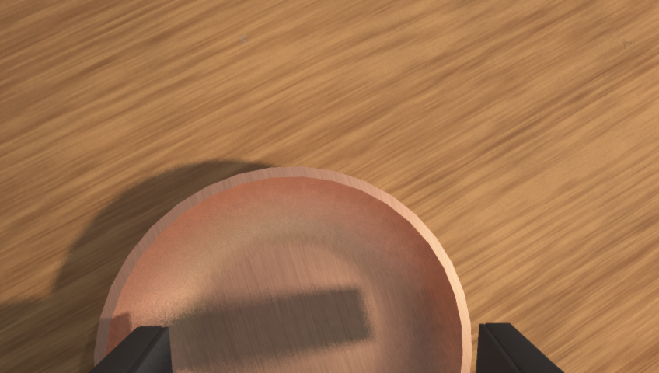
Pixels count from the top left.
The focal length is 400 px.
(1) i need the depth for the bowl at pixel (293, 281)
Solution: about 134 mm
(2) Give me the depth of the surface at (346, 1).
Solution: about 144 mm
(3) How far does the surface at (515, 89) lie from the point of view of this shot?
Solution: about 151 mm
